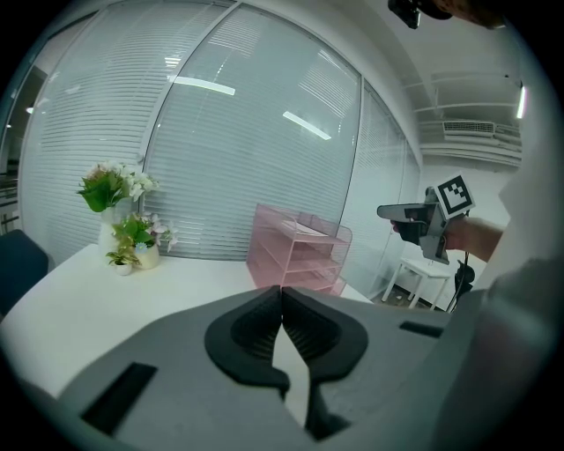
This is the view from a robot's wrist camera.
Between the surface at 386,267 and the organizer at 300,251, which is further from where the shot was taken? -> surface at 386,267
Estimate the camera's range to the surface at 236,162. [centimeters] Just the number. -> 52.9
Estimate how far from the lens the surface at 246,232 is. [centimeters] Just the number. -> 61.7
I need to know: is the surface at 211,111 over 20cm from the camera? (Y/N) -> Y
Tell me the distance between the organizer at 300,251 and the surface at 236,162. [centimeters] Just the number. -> 45.4
